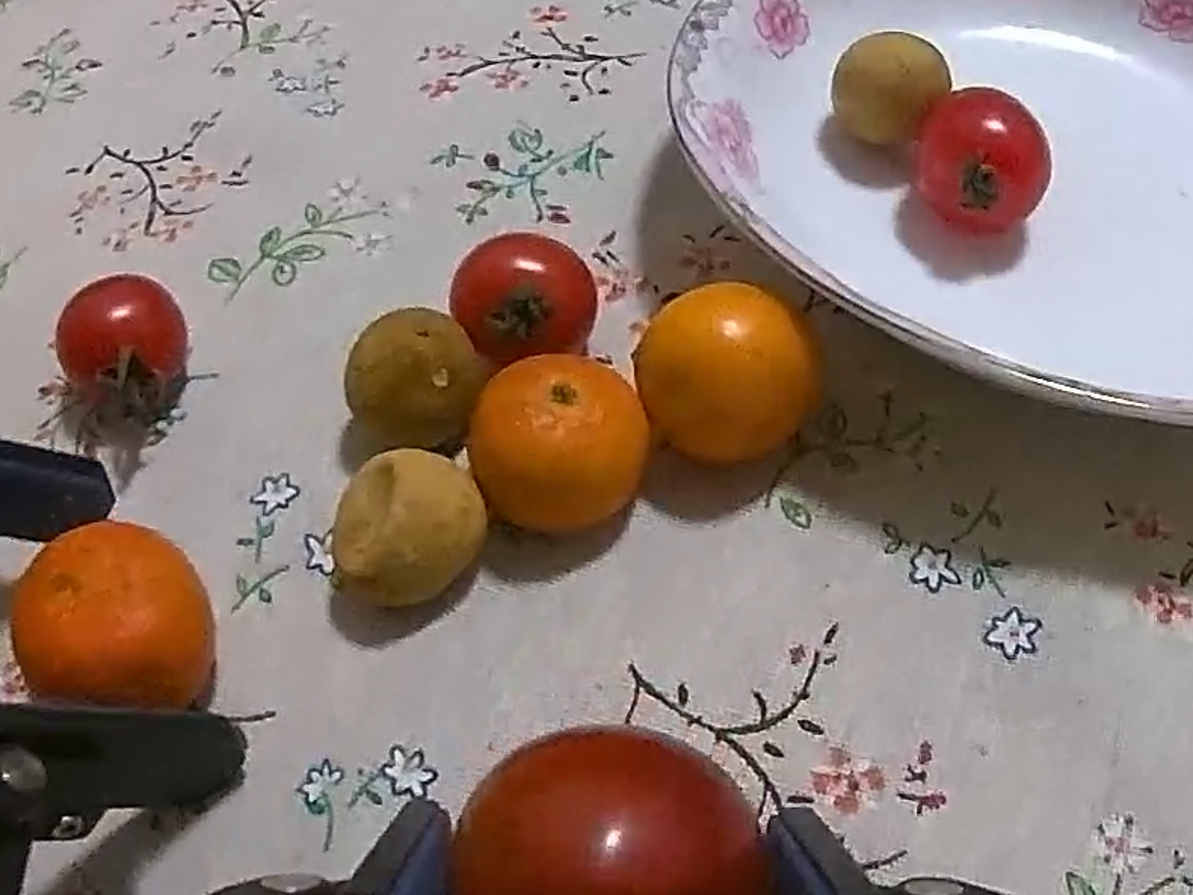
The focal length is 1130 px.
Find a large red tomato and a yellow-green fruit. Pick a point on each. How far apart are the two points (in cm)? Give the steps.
Large red tomato: at (607, 861), depth ≈ 12.0 cm
Yellow-green fruit: at (414, 513), depth ≈ 18.1 cm
Offset across the image ≈ 5.1 cm
Depth offset = 18.1 − 12.0 = 6.1 cm
Total distance = √(offset across the image² + depth offset²) = √(5.1² + 6.1²) = 8.0 cm
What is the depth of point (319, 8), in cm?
30.9
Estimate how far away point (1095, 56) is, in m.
0.257
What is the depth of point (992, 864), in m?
0.163
